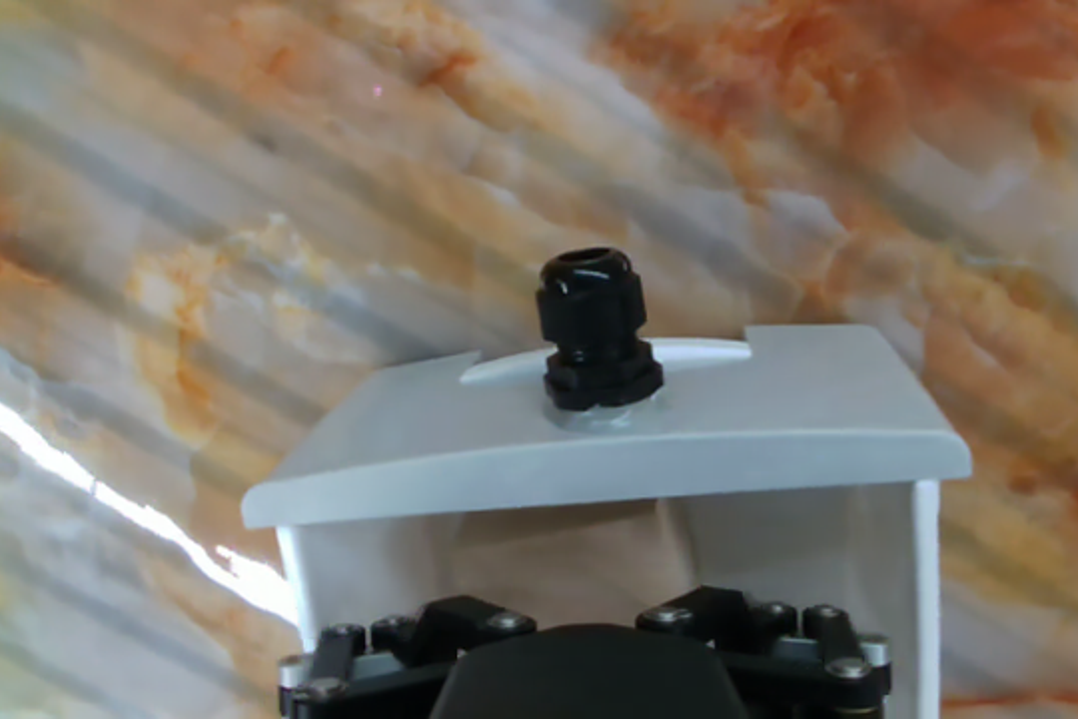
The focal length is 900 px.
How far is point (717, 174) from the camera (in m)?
0.272
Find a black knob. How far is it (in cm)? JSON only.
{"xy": [605, 372], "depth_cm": 21.1}
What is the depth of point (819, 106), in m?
0.263
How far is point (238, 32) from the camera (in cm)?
27.1
